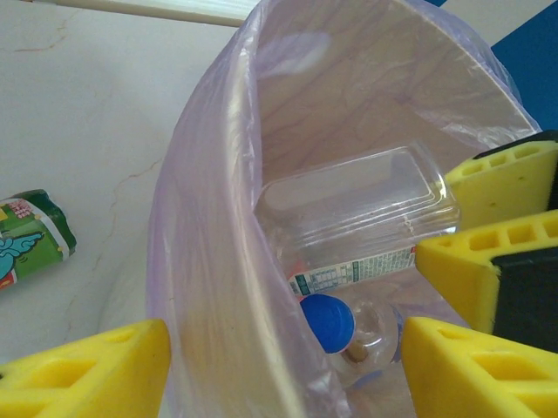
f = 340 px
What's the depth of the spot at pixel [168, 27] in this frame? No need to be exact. 19 in
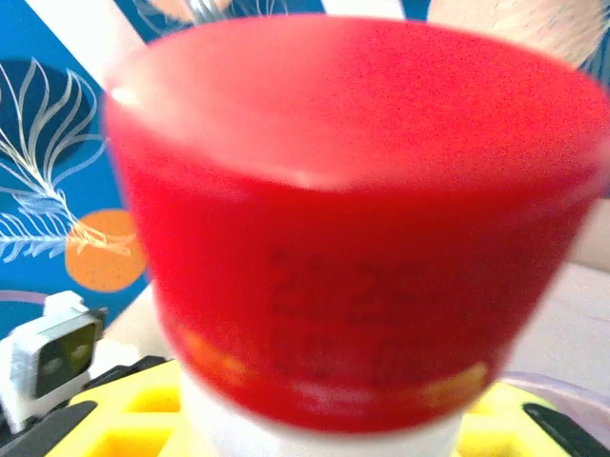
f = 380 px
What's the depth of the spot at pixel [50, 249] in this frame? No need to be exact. 25 in
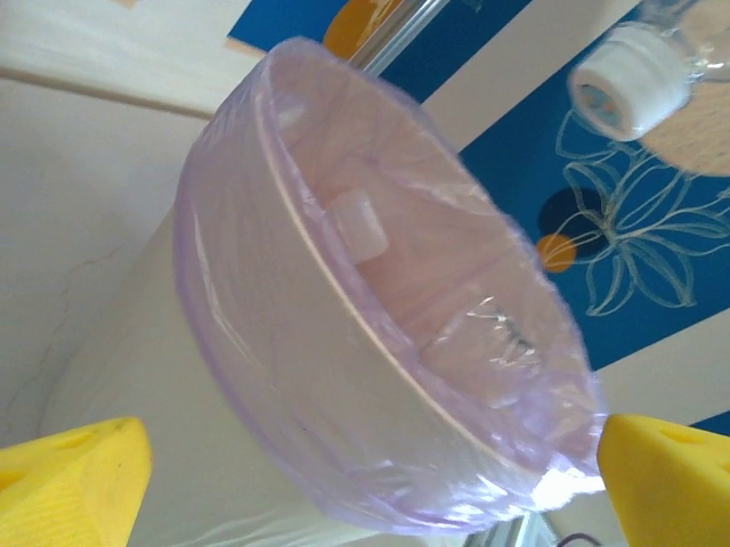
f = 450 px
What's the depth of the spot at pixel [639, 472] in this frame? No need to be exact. 3 in
